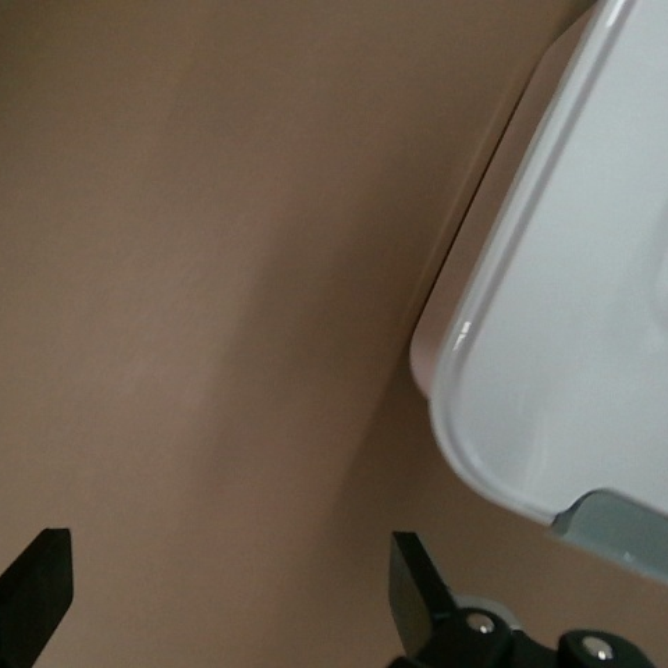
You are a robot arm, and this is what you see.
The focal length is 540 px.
Estimate the vertical offset, in the end effector's frame, from the end-effector axis to the lid at (571, 383).
[A] up 3 centimeters
[B] down 3 centimeters
[A]

I need to line up with the lid at (571, 383). How far sideways?
[A] right 15 centimeters
[B] left 15 centimeters
[A]

How far away along the pointing direction is the lid at (571, 383) from the gripper fingertips?
[A] 1 centimeter
[B] 9 centimeters
[C] 2 centimeters
[D] 4 centimeters
[B]

